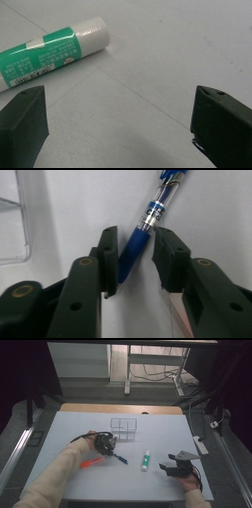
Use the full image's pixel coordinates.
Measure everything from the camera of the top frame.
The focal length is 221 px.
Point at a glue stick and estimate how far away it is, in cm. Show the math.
Position in the image: (40, 55)
Edge pixels: (36, 39), (49, 71)
Size in the image = sqrt((49 - 36)^2 + (71 - 39)^2) = 35 px
True size ≈ 2.4 cm
Depth = focal length * true size / size in the image = 221 * 2.4 / 35 = 15.2 cm
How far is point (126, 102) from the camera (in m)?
0.15
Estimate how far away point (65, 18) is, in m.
0.21
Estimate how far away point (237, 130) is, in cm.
7.2
